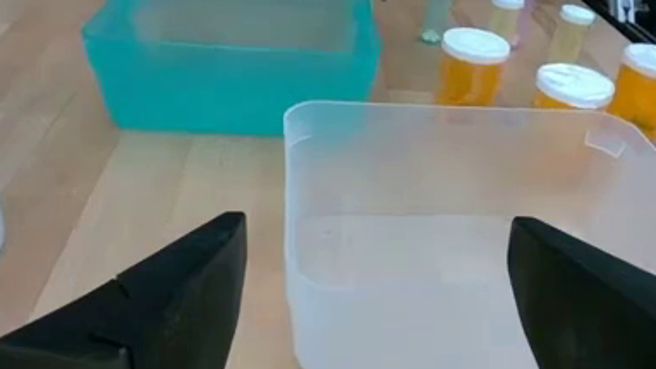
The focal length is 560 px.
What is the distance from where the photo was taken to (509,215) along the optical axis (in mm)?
343

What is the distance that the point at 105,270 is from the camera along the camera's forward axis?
28.3 centimetres

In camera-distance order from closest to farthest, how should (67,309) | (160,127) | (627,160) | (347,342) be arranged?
(67,309) → (347,342) → (627,160) → (160,127)

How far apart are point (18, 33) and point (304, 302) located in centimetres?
43.1

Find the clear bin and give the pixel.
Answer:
(437, 261)

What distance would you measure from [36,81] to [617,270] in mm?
446

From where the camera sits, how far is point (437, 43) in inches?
21.76

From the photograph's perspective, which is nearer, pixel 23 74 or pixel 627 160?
pixel 627 160

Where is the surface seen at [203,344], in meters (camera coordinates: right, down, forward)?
(-0.019, 0.024, 0.085)

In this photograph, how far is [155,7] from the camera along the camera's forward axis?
41.5cm

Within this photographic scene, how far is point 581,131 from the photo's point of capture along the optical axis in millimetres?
312

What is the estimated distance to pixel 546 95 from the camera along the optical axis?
0.337 metres

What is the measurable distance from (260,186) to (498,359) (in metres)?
0.174

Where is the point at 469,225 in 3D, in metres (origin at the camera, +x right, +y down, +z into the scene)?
(0.085, 0.024, 0.334)

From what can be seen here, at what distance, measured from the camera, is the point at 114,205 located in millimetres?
322

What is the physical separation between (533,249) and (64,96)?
39.9cm

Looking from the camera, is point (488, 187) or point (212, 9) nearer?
point (488, 187)

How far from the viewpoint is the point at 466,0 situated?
0.670 metres
